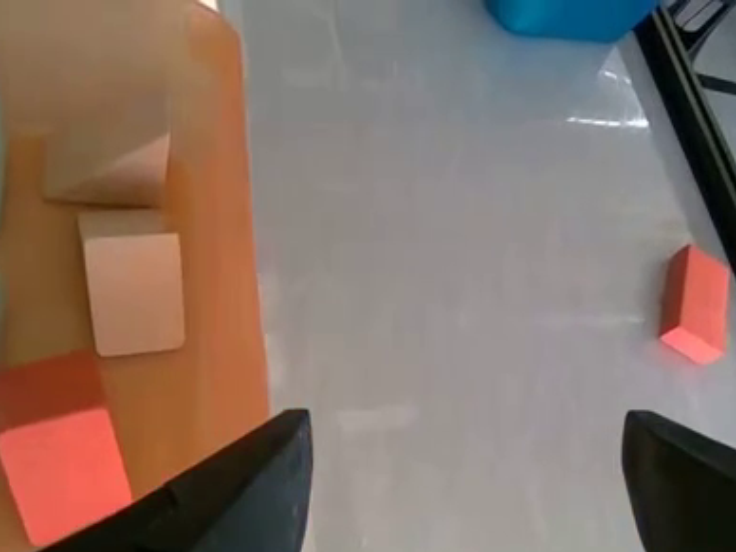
**If the orange tray @ 27,285 were nudged toward the picture's centre line, which way would it travel, left or right?**
right

**Does dragging the red-orange block @ 693,306 rightward take it away from the middle of the image?**
yes

